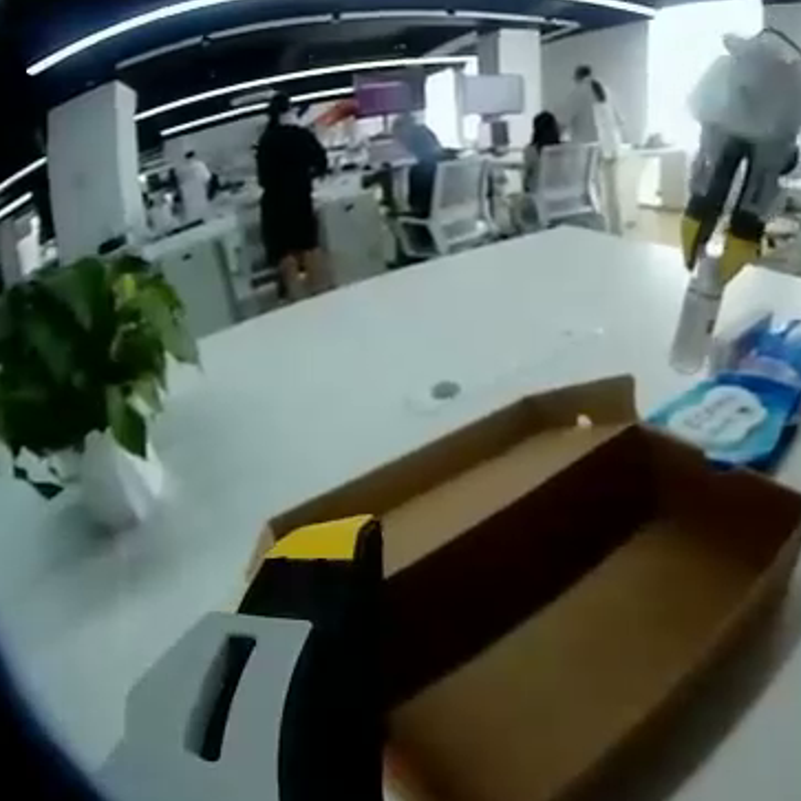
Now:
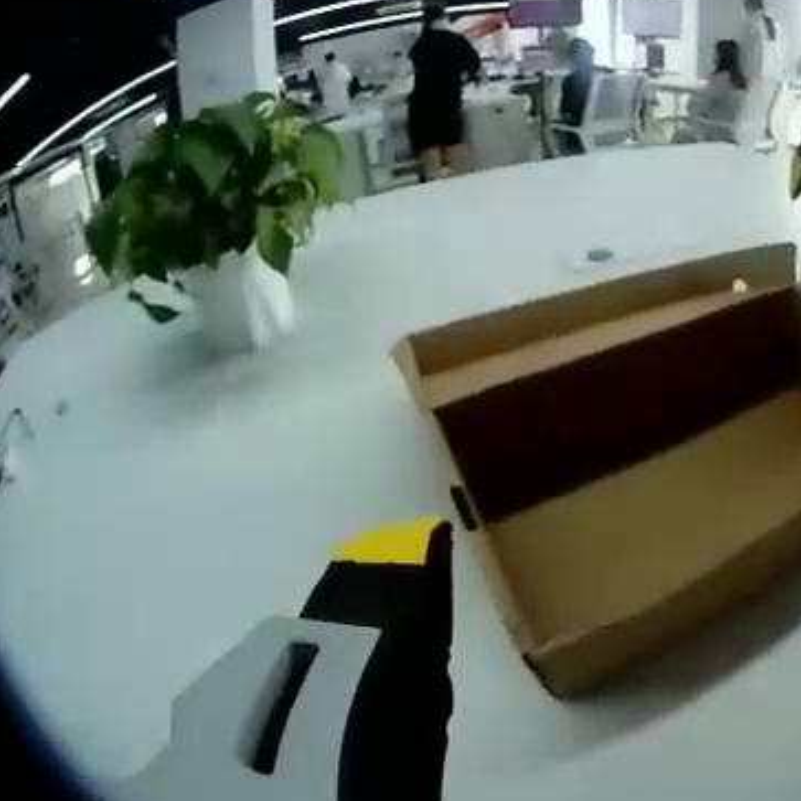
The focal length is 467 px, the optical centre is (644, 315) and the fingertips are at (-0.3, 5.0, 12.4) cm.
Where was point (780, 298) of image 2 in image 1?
[626, 436]
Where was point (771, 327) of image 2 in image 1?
[621, 468]
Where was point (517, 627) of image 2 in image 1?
out of view
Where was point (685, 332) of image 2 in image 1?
[536, 496]
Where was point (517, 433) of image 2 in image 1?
[389, 631]
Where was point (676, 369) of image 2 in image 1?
[529, 537]
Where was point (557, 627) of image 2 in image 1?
out of view
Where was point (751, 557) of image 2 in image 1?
[656, 715]
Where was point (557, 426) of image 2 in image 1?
[425, 617]
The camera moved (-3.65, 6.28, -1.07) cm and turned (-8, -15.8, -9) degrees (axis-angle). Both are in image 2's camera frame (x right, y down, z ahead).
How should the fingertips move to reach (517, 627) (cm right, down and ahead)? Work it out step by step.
Same point in image 1: out of view, so can't triangulate
Depth by eye ≈ 14.0 cm
Right of the camera ≈ -4.7 cm
Down from the camera ≈ 11.5 cm
From the fingertips = (right, down, depth) − fingertips = (-4.7, 11.5, 14.0) − (-0.3, 5.0, 12.4) = (-4.4, 6.5, 1.6) cm
Would closing now pinch that exact spot? no
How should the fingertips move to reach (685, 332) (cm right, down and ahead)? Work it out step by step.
Same point in image 1: (536, 496)
Lens distortion: too large to triangulate
Depth by eye ≈ 32.0 cm
Right of the camera = (x − centre x) × depth / focal length = (685 − 644) × 32.0 / 467 = 2.8 cm
Down from the camera = (y − centre y) × depth / focal length = (332 − 315) × 32.0 / 467 = 1.2 cm
From the fingertips = (right, down, depth) − fingertips = (2.8, 1.2, 32.0) − (-0.3, 5.0, 12.4) = (3.1, -3.8, 19.6) cm
Would closing now pinch that exact spot? no
